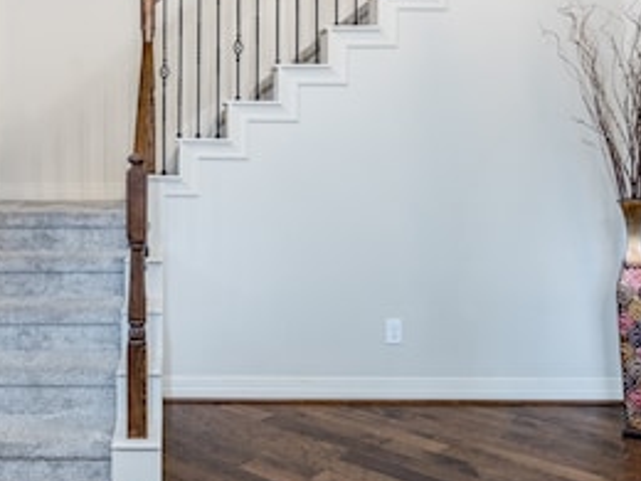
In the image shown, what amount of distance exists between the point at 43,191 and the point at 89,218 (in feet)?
4.08

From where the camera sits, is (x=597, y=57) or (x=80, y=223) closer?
(x=80, y=223)

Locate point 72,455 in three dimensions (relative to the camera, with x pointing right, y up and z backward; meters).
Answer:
(-0.93, -0.80, -2.44)

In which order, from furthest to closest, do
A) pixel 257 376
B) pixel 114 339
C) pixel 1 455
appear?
pixel 257 376 → pixel 114 339 → pixel 1 455

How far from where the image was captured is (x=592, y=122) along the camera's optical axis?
12.9ft

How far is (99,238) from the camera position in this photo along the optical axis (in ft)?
10.9

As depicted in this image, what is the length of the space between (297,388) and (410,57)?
5.95 ft

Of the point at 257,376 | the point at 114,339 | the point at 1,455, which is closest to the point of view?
the point at 1,455

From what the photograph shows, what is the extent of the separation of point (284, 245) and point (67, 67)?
2008 millimetres

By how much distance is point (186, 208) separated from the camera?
136 inches

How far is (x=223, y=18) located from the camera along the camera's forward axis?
14.7 feet

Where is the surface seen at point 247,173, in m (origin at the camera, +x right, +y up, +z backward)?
(-0.39, 0.35, -3.52)

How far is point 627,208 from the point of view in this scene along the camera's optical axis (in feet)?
11.8

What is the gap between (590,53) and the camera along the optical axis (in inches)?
152

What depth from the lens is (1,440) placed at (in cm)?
238

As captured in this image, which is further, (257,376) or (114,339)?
(257,376)

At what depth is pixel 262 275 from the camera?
3583 millimetres

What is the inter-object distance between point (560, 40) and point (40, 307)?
2.97 meters

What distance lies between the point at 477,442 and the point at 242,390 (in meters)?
1.09

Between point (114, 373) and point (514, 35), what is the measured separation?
266 cm

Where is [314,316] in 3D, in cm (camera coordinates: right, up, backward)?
(-7, -39, -366)

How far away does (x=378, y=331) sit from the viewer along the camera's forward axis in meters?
3.76

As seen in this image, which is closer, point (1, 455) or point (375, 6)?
point (1, 455)
